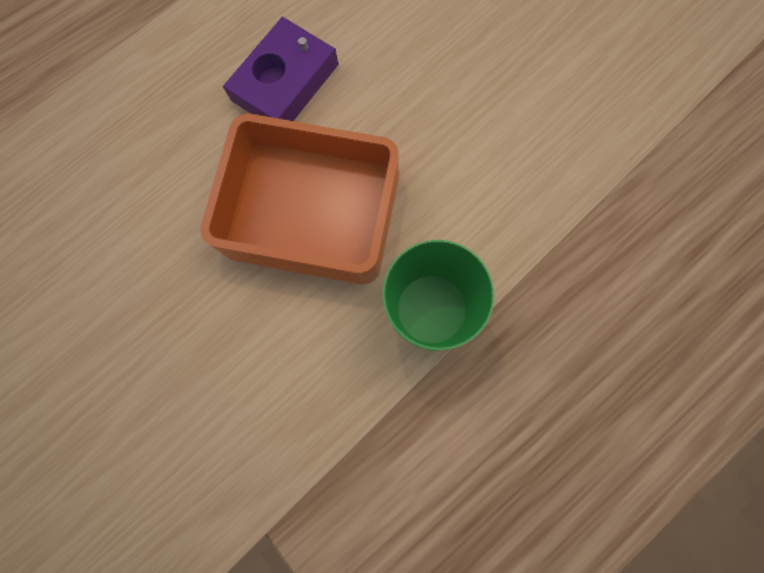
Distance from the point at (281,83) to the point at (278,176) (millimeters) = 62
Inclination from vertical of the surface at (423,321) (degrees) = 90
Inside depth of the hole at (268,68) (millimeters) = 15
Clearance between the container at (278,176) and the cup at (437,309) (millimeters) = 13
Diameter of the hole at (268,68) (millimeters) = 23
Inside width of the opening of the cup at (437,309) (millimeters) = 55
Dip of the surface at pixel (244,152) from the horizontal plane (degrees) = 88
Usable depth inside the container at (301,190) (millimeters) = 29
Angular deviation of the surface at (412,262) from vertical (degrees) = 6
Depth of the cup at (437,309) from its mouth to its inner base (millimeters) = 55
